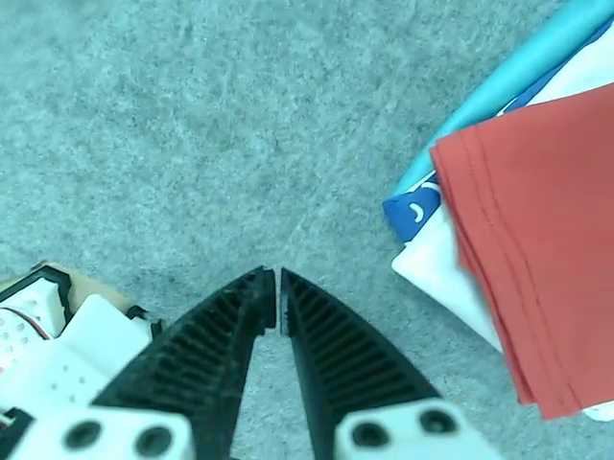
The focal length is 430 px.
Query: How far is the folded red shirt at pixel (537,230) from pixel (129,242)?
Result: about 206mm
Query: What distance separates the folded red shirt at pixel (537,230) from the camera?
Result: about 195mm
Query: How far off is pixel (68,192) from whoever took this picture?
Result: about 229mm
Query: Would you say pixel (548,166) or pixel (129,242) is farther from the camera?
Result: pixel (129,242)
Query: Estimate depth: pixel (460,83).
Result: about 225mm
Query: How far away does pixel (497,147) sit from the point where this was shot?
Result: about 188mm
